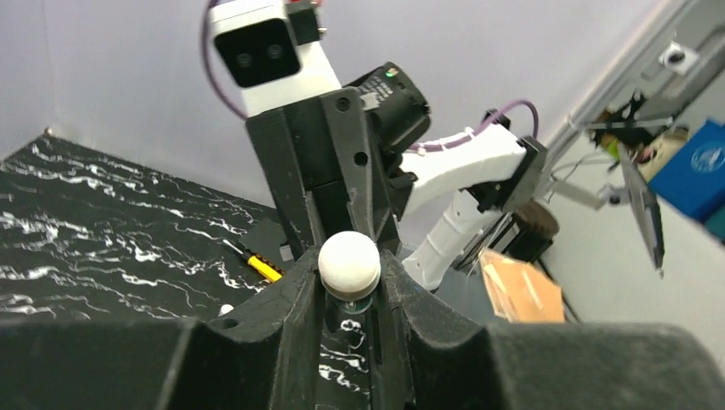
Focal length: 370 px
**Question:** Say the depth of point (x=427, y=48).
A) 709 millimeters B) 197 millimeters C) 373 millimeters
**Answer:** A) 709 millimeters

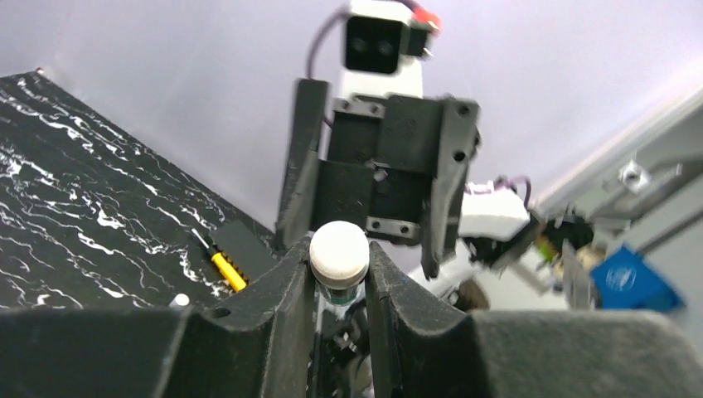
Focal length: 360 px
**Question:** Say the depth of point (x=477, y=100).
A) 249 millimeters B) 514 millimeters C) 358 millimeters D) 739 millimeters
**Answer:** D) 739 millimeters

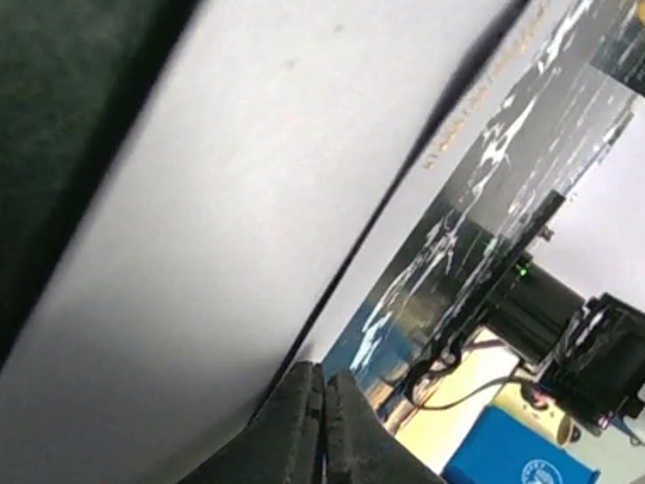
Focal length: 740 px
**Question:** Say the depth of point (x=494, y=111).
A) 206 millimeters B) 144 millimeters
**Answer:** B) 144 millimeters

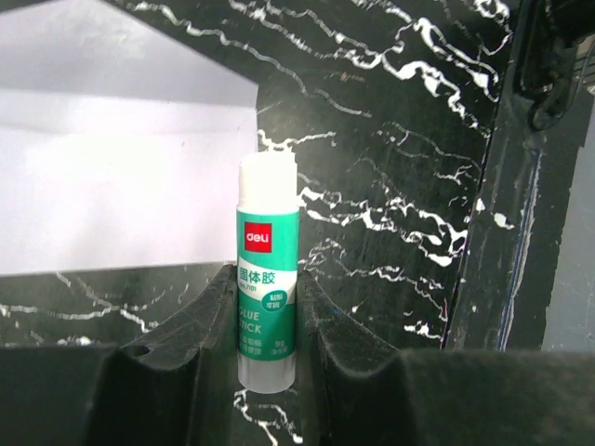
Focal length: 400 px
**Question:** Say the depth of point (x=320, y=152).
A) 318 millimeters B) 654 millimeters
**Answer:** A) 318 millimeters

